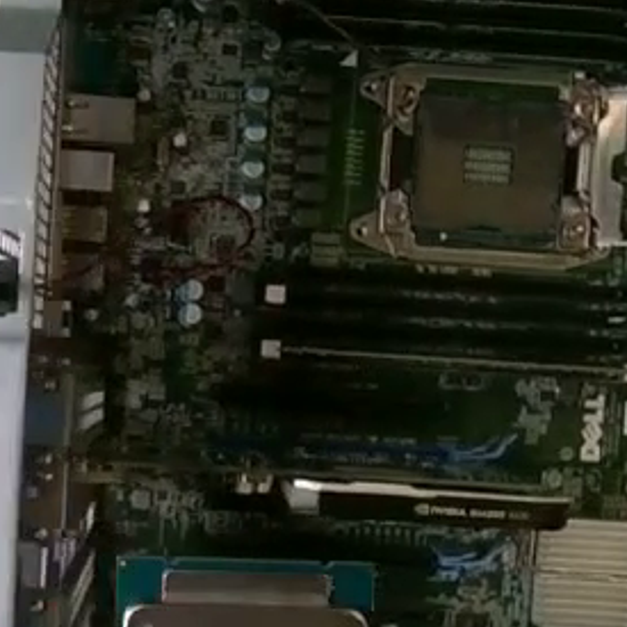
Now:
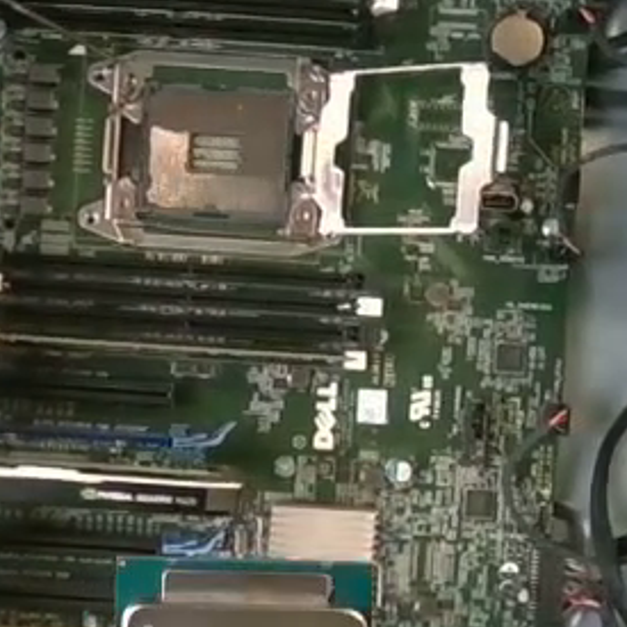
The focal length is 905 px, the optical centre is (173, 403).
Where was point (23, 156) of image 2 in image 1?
[294, 167]
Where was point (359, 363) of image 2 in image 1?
out of view
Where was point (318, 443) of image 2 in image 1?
[584, 455]
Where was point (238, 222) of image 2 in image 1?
[509, 235]
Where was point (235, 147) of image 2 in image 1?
[507, 160]
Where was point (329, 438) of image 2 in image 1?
[595, 451]
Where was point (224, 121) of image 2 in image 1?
[497, 135]
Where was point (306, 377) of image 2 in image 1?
[574, 389]
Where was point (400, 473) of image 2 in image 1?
out of view
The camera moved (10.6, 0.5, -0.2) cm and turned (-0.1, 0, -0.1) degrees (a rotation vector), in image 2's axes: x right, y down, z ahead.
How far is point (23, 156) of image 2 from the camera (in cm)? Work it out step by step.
Match in image 1: (294, 167)
Lens distortion: small
With the camera's turn undone = (294, 167) rotated by (0.1, 0, 0.1) degrees = (294, 166)
Parallax in x = 294 − 23 = 271 px
Pixels from centre = 294 − 173 = 121 px
Depth = (focal length × move right − pixels from centre × move ahead) ÷ parallax = (905 × 10.6 − 121 × (-0.2)) ÷ 271 = (9593 − (-24.2)) ÷ 271 = 9617.2 ÷ 271 = 35.5 cm
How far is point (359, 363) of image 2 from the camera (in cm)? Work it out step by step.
Match in image 1: out of view, so can't triangulate
Estimated depth ≈ 33.8 cm
